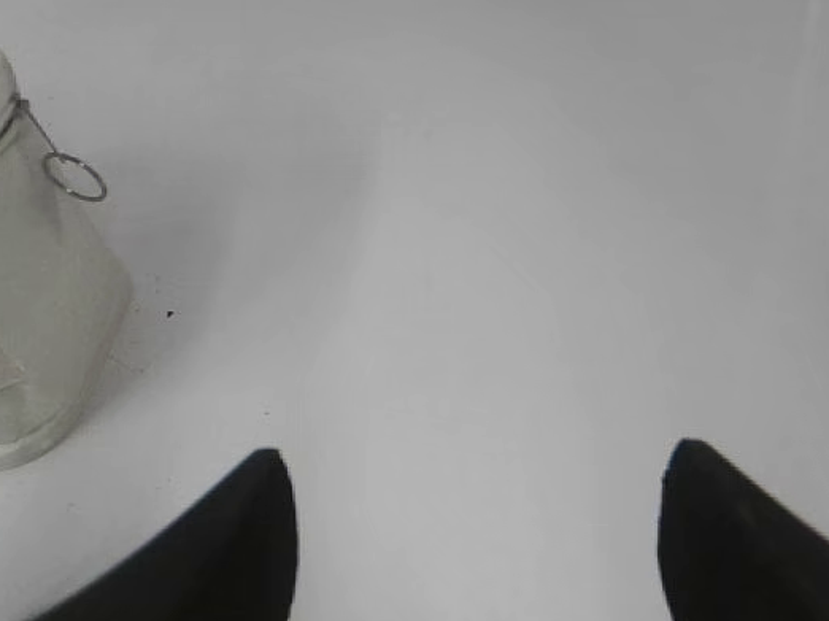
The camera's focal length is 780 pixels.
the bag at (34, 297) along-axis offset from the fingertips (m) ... 0.211
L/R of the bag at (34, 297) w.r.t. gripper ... left
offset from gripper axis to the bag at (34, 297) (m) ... 0.182 left, then 0.044 down
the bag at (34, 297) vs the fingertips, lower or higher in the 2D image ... higher
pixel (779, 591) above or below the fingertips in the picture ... below
